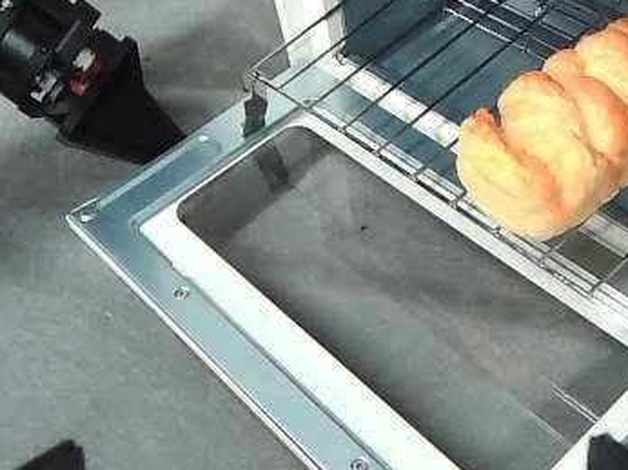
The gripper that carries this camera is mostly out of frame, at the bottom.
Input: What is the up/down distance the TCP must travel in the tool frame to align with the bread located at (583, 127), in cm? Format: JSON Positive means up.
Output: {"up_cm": 1.0}
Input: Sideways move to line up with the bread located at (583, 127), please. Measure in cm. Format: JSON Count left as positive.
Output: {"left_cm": -9.3}
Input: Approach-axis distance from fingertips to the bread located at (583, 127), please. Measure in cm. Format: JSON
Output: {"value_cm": 19.8}
